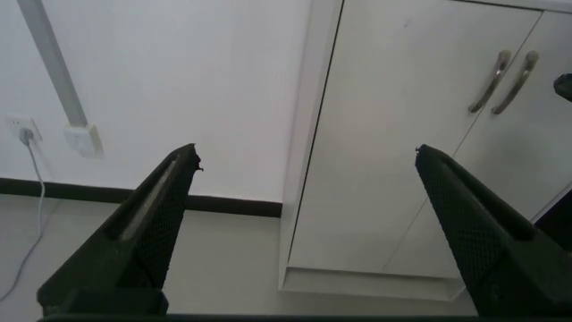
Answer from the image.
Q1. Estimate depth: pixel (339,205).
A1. 61.6 cm

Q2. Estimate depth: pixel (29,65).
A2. 72.7 cm

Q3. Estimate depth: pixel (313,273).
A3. 90.5 cm

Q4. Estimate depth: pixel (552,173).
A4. 55.8 cm

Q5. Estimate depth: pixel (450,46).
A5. 40.7 cm

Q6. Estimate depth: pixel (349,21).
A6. 38.1 cm

